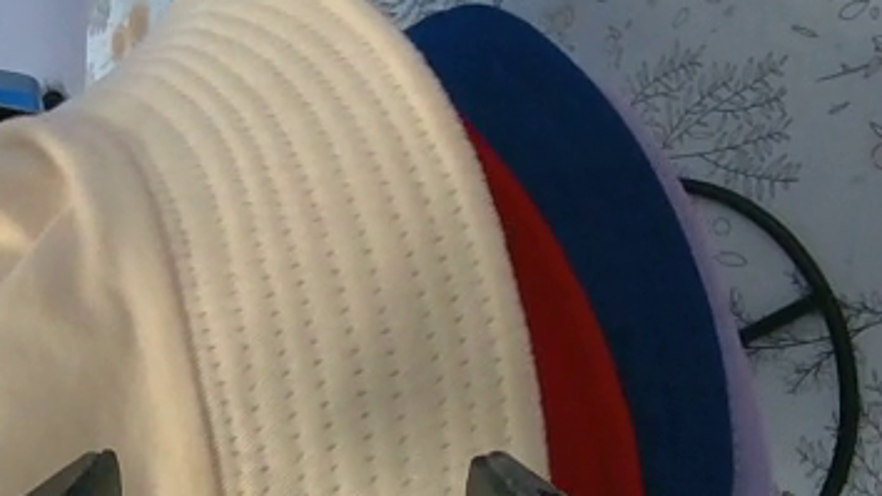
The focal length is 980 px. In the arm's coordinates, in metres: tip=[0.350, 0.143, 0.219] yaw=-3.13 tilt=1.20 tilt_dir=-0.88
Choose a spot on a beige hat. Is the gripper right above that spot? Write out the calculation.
Beige hat: pixel (227, 272)
Going straight down, the gripper lands at: (614, 417)
Gap right in the picture ≈ -0.040 m
Gap up in the picture ≈ 0.027 m
Picture right, in the arm's axes = (cos(yaw), sin(yaw)) = (cos(-3.13), sin(-3.13)) = (-1.000, -0.012)
Picture up, in the arm's axes = (-sin(yaw), cos(yaw)) = (0.012, -1.000)
Move = gap right × picture right + gap up × picture up = -0.040 × (-1.000, -0.012) + 0.027 × (0.012, -1.000) = (0.040, -0.027) m
Goal = tip + move = (0.350, 0.143) + (0.040, -0.027) = (0.390, 0.116) m
Distance to move = √(0.040² + (-0.027)²) = 0.048 m
Lined up (within 0.02 m)? 0.048 ≥ 0.02, so no
